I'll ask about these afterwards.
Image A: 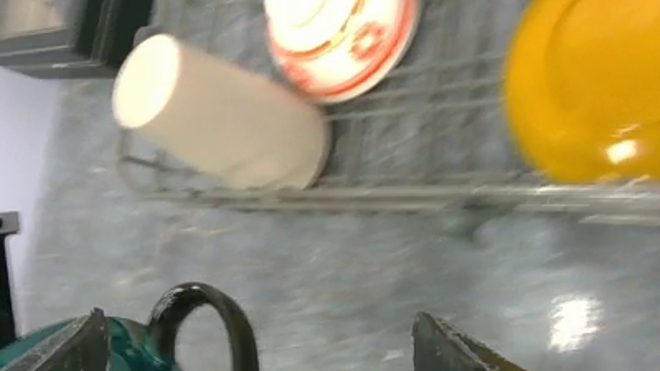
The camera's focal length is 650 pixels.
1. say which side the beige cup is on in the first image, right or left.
left
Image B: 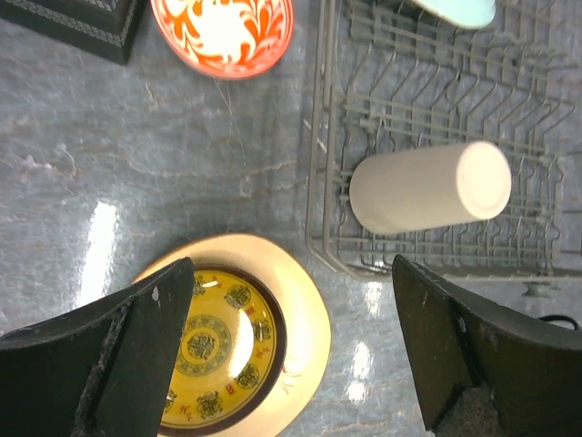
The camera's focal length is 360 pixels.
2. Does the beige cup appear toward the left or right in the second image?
right
